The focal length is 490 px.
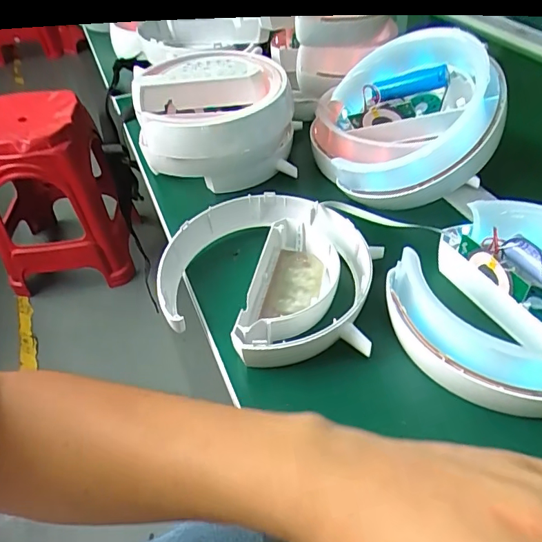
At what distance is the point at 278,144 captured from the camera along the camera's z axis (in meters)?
0.460

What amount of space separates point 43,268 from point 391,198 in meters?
1.193

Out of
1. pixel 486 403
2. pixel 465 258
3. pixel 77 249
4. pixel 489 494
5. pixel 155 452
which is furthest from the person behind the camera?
pixel 77 249

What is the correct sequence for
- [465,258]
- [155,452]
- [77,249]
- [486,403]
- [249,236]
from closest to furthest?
[155,452], [486,403], [465,258], [249,236], [77,249]

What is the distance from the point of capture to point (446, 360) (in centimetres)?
28.9

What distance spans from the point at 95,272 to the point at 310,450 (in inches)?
48.86

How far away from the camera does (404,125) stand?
43.4 centimetres

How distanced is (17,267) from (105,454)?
125.5 centimetres

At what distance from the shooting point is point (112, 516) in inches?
10.29

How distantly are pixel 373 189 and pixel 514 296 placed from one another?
0.472ft

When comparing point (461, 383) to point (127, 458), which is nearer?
point (127, 458)

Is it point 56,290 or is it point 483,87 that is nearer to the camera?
point 483,87

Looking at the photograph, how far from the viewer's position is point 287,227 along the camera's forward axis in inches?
15.43

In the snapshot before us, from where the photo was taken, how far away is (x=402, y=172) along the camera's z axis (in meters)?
0.383

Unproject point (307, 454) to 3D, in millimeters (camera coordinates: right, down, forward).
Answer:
(16, 79, 210)

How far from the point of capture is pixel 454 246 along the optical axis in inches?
14.48

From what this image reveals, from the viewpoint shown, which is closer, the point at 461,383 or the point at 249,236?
the point at 461,383

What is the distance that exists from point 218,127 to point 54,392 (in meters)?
0.237

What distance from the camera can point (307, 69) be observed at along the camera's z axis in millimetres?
520

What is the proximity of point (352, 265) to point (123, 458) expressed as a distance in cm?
22.0

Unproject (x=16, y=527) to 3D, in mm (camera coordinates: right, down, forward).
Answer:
(-495, 497, 943)

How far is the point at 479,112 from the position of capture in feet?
1.237

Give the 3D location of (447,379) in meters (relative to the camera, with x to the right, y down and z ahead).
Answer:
(0.107, 0.065, 0.293)
